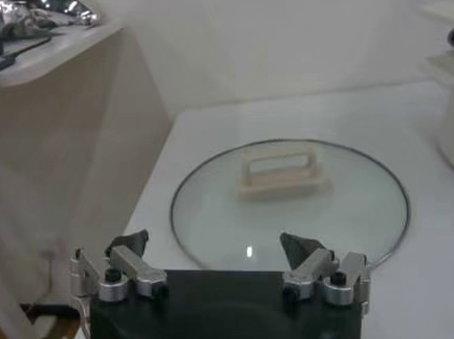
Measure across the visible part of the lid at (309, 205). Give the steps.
Real size ≈ 27.7 cm
Opposite edges: (171, 205), (408, 205)
Size in pixels = 408 - 171 = 237 px
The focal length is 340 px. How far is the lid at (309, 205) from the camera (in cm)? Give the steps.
Distance from the camera = focal length * real size / size in pixels = 340 * 27.7 / 237 = 39.7 cm
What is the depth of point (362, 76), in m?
0.65
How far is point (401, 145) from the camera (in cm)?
47.1
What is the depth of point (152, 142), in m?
0.79
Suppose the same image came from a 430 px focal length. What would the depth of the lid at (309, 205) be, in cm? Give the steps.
Distance from the camera = focal length * real size / size in pixels = 430 * 27.7 / 237 = 50.3 cm
